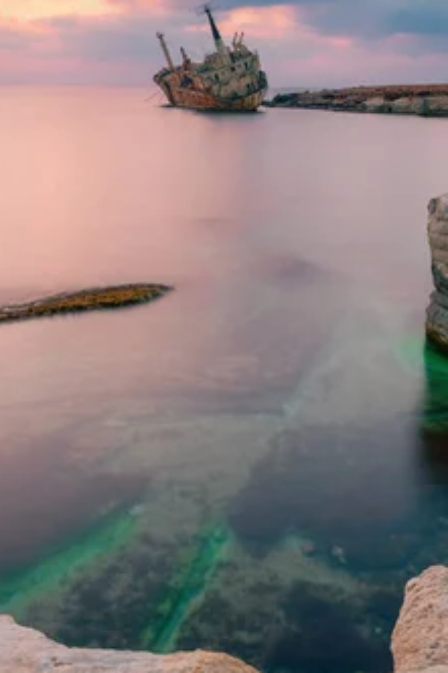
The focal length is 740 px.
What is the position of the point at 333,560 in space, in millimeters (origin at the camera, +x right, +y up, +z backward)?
(1748, -3575, -11737)

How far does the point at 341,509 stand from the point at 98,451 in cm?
529

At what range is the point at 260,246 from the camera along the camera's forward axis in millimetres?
37816

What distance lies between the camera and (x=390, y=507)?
43.6ft

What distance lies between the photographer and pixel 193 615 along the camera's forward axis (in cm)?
1046

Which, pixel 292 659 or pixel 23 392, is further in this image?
pixel 23 392

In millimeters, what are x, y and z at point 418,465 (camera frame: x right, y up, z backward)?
(3925, -2597, -14849)

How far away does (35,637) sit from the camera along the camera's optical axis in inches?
293

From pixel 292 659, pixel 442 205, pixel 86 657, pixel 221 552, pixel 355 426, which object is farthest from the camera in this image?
pixel 442 205

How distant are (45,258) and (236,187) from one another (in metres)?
26.2

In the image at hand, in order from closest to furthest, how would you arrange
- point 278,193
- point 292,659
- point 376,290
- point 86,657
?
point 86,657
point 292,659
point 376,290
point 278,193

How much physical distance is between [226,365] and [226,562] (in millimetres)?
9351

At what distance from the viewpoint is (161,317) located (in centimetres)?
2522

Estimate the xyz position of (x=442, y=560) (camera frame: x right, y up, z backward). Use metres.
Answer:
(3.49, -3.57, -11.68)

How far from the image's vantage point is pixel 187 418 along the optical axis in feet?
56.2

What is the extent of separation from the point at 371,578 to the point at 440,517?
232 centimetres

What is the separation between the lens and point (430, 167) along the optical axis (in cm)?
6520

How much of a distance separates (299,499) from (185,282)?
17.7 meters

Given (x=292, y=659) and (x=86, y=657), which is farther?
(x=292, y=659)

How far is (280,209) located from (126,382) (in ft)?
103

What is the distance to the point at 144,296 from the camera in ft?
89.6

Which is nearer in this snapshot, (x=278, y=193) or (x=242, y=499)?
(x=242, y=499)

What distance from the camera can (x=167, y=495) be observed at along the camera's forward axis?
13655 mm
